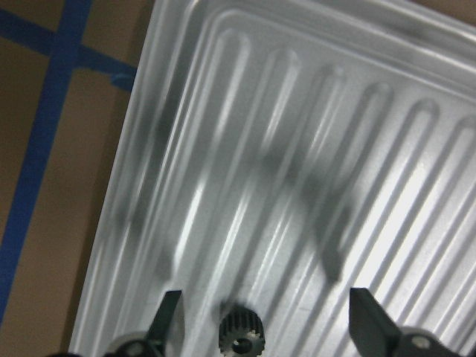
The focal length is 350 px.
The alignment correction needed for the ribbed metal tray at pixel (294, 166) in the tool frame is 1 cm right and 6 cm up.
